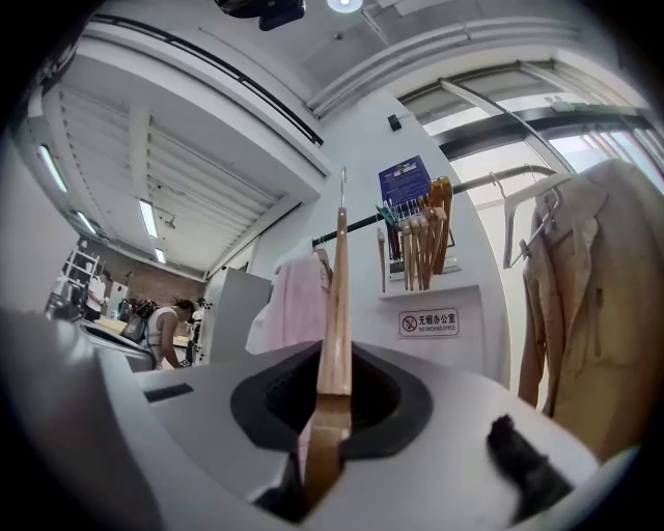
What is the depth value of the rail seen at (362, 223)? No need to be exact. Roughly 52 centimetres from the viewpoint.
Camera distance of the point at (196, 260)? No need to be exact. 387 centimetres, roughly.
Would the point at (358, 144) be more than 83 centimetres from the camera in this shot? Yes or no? Yes.
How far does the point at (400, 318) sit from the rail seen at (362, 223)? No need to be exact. I get 44 centimetres.
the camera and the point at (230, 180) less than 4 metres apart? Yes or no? Yes.
